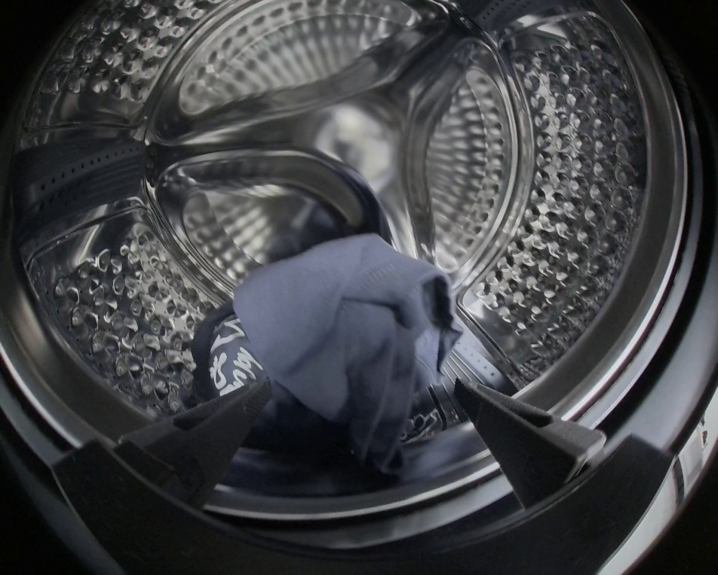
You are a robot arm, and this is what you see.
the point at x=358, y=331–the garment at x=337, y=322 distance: 1.2 cm.
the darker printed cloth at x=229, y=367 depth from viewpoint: 11.5 cm.
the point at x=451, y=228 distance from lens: 24.3 cm.
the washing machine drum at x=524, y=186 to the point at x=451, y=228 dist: 13.9 cm.
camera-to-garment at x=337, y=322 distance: 9.2 cm.
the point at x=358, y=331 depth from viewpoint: 8.8 cm.
